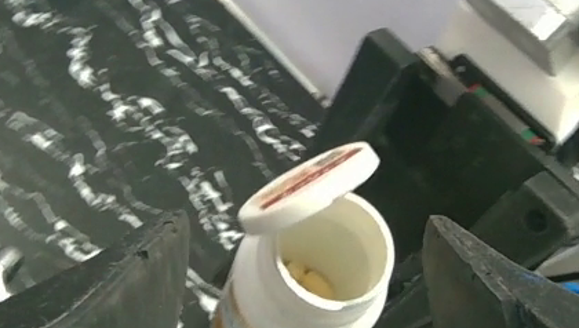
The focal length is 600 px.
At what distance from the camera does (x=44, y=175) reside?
1.728 feet

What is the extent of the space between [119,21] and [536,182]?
1.829 feet

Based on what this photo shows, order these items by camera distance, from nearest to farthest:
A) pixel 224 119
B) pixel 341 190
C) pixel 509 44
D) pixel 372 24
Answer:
pixel 341 190, pixel 509 44, pixel 224 119, pixel 372 24

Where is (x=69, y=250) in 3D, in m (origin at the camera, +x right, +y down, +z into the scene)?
(-0.186, 0.073, 0.514)

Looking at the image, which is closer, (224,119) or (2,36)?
(2,36)

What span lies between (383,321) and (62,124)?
430 millimetres

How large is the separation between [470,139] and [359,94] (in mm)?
45

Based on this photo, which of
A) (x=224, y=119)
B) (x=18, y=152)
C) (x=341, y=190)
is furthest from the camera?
(x=224, y=119)

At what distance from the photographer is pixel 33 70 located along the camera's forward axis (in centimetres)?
56.3

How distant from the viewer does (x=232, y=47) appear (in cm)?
75.6

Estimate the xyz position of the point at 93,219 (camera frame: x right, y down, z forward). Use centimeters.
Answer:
(-17.4, 5.0, 53.9)

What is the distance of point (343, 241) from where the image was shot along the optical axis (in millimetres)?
181

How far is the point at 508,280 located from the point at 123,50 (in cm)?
60.0

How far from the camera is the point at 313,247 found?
18.5cm

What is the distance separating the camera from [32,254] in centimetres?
49.2

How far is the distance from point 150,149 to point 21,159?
0.420 feet

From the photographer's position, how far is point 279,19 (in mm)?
816

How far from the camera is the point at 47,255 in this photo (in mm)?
499

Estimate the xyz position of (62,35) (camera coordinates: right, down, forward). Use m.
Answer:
(-0.225, -0.129, 0.600)

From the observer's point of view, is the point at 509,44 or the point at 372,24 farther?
the point at 372,24

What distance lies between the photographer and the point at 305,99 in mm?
805

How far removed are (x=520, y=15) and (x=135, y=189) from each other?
18.27 inches
